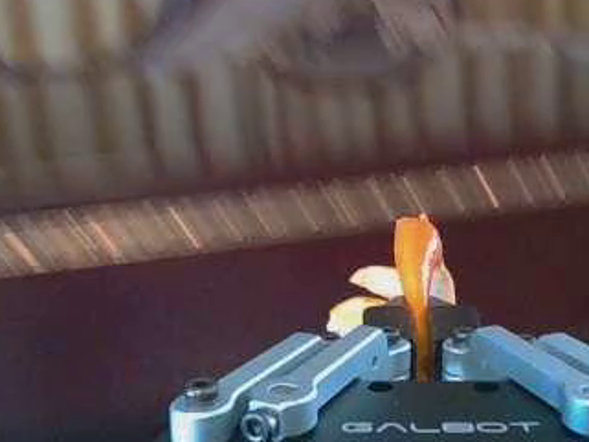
Distance of pixel (116, 19) from the lens? (in m)

2.41 metres

Camera distance of pixel (2, 81)? (in m)

1.90 metres

Please tell me the depth of pixel (28, 380) as seen from the camera. (in m)

0.44 metres

